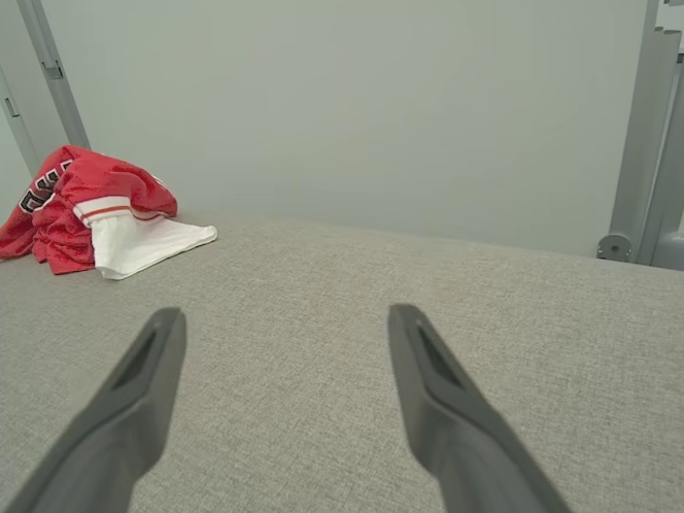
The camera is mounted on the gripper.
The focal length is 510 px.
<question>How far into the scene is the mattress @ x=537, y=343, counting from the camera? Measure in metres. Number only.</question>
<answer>0.299</answer>
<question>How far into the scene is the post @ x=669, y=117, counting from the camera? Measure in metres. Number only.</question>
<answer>0.606</answer>
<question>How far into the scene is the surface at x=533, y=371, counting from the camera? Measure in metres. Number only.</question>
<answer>0.278</answer>
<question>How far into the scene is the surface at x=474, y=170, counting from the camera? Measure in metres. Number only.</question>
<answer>0.717</answer>
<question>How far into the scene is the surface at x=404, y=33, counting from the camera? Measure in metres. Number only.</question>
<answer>0.671</answer>
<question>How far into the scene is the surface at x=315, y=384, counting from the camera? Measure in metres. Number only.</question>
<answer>0.279</answer>
